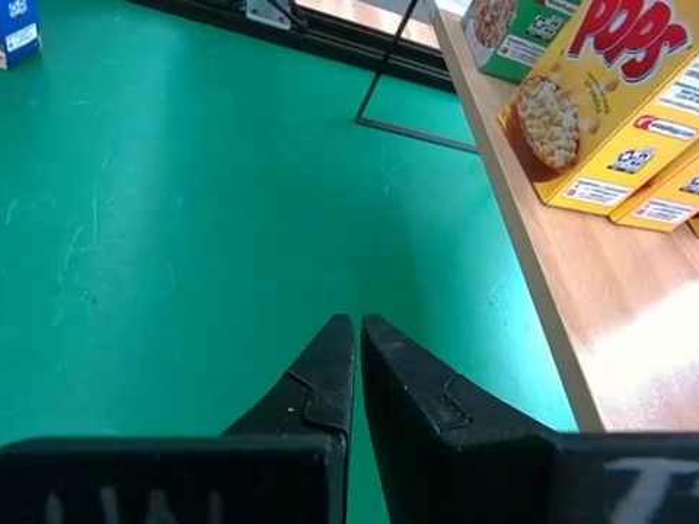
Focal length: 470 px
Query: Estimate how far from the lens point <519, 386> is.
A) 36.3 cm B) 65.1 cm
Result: A
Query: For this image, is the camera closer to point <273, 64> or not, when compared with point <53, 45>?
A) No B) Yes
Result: A
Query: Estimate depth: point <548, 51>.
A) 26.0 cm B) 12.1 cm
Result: A
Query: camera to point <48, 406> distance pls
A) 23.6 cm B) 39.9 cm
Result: A
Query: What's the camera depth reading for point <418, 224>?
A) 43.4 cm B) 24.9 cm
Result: A
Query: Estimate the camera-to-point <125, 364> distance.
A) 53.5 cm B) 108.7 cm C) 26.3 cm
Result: C
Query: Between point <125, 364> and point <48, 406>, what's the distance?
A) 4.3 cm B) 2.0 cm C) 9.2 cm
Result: A
